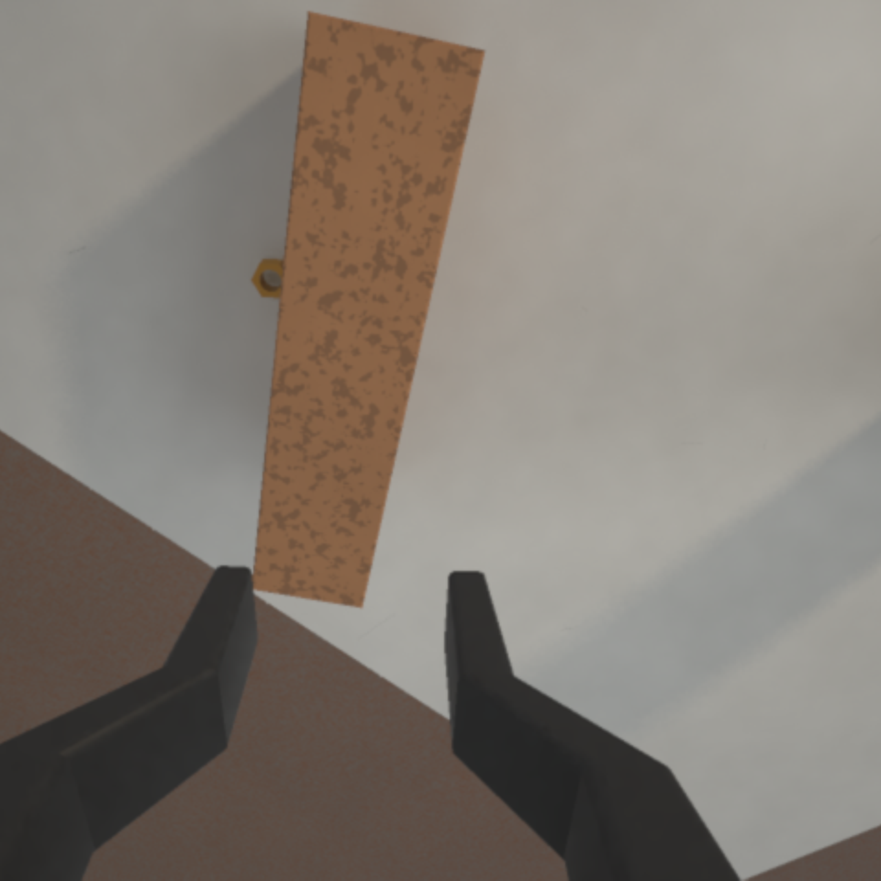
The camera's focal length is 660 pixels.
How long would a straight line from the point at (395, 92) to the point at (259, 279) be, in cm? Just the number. 14.6
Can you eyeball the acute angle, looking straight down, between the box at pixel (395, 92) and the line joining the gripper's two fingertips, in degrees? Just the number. 80
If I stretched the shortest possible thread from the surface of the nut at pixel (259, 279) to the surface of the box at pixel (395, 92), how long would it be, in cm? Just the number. 1.2
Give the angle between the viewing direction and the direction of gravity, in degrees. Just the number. 31
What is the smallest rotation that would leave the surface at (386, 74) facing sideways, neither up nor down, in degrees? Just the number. 90
